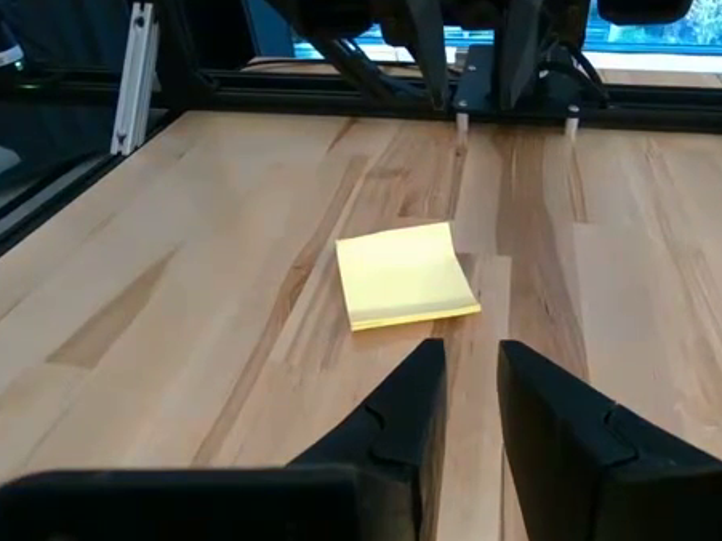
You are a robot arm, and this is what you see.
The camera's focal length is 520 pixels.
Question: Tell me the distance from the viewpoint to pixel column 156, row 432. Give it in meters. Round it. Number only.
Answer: 0.26

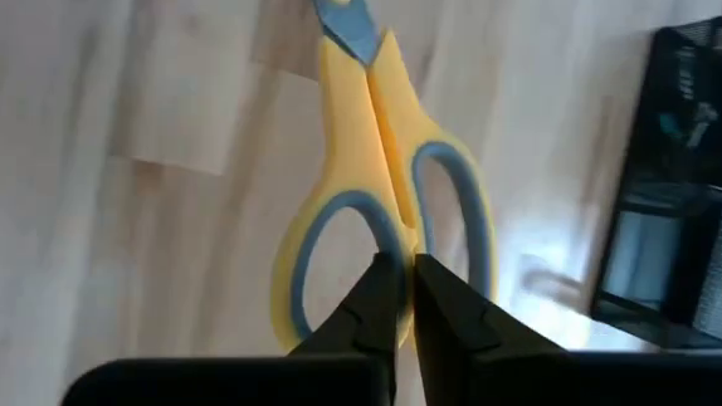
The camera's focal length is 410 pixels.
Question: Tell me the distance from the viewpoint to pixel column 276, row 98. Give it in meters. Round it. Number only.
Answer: 0.17

